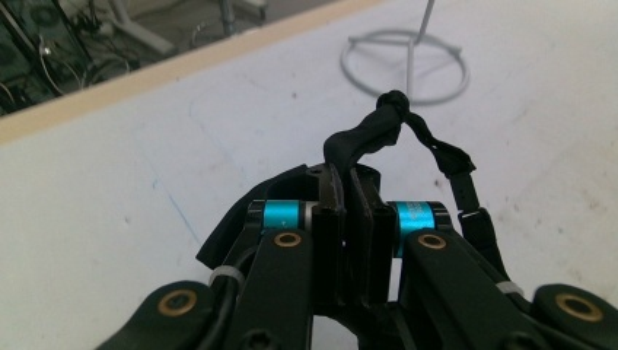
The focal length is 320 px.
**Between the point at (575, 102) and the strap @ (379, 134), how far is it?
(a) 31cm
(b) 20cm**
a

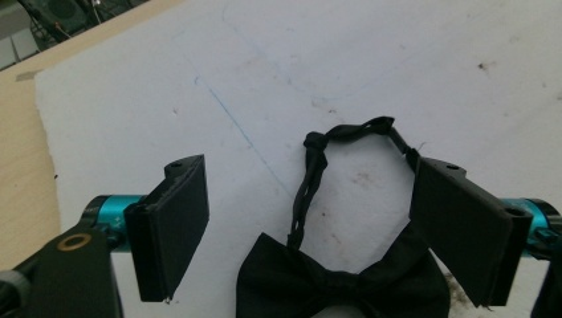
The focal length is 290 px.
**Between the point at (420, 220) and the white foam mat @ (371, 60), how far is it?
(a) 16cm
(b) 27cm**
a

